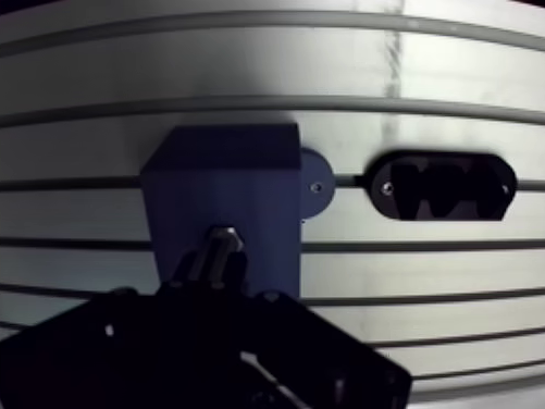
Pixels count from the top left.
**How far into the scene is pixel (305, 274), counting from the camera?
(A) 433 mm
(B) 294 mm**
B

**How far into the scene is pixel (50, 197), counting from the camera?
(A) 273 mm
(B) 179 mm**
A

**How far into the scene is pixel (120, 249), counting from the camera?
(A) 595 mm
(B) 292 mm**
B

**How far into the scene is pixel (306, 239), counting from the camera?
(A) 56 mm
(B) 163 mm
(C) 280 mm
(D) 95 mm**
C

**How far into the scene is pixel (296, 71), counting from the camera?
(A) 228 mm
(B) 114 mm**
A

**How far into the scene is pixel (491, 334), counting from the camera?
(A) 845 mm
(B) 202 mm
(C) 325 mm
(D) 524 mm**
C

